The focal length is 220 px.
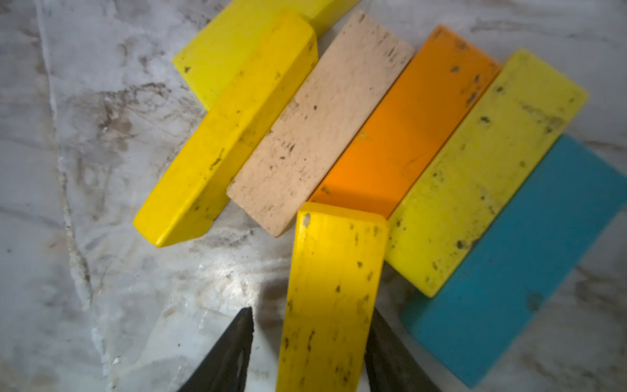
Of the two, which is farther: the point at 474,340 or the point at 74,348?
the point at 74,348

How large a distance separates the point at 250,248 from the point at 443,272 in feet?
0.265

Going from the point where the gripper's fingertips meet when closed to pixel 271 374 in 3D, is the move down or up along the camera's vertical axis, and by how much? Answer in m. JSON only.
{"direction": "down", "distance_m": 0.027}

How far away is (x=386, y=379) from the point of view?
0.247 ft

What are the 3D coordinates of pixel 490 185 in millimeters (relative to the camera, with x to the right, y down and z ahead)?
(66, -3, 80)

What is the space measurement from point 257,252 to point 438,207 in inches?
3.09

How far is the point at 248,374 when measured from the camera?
10.2 centimetres

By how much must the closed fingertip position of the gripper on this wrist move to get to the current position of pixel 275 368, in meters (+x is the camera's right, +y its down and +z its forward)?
(-0.016, 0.024, 0.006)

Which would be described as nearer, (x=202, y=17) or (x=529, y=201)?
(x=529, y=201)

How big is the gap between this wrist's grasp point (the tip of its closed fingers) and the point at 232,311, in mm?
38

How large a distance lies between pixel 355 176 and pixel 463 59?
2.26 inches

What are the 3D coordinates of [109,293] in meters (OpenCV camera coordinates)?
(-0.102, 0.047, 0.112)

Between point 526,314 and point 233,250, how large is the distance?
117 mm

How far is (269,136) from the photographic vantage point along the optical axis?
8.9 centimetres

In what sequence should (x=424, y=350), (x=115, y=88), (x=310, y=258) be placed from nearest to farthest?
(x=310, y=258) < (x=424, y=350) < (x=115, y=88)

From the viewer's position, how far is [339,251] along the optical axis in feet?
0.233

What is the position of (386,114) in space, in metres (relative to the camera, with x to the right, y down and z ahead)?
(0.030, -0.029, 0.085)

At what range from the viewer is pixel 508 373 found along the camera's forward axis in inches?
3.57

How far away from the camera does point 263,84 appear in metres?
0.075

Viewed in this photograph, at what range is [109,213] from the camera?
4.44 inches

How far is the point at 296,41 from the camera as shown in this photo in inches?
2.94

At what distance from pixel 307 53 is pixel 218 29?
0.044m

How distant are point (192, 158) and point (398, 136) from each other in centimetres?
7.6

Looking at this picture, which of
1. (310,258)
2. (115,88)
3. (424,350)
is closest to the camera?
(310,258)

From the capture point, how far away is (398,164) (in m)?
0.084

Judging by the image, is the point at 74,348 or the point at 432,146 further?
the point at 74,348

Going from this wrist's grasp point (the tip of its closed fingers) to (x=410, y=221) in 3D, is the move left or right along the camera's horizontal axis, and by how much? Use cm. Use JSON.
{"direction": "right", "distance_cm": 3.8}
